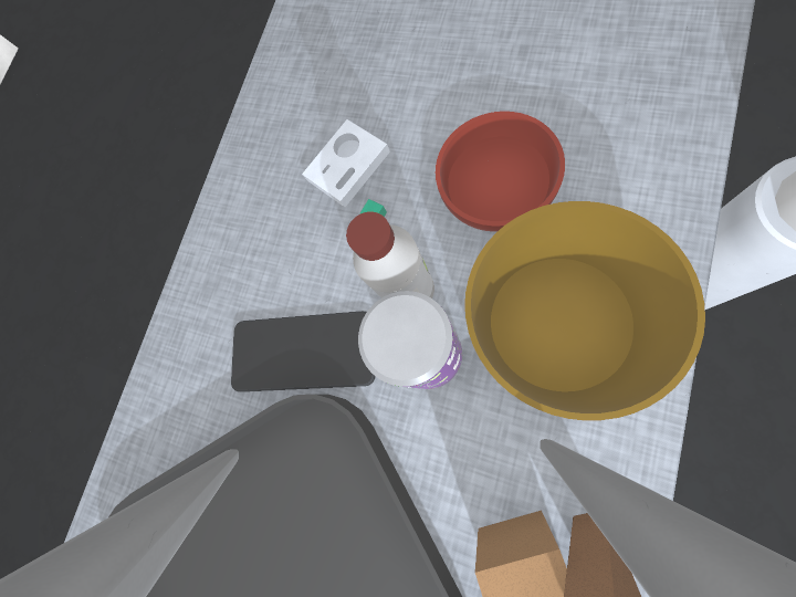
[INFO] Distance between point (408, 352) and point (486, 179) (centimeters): 22cm
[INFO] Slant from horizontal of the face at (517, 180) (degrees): 0 deg
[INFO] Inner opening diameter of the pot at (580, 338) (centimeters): 15cm
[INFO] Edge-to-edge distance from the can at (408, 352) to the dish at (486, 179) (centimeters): 9cm
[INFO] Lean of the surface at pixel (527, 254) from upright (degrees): 15 deg
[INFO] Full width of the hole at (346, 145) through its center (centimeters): 3cm
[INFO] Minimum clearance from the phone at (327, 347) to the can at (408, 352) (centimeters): 2cm
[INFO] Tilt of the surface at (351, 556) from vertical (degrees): 90 deg
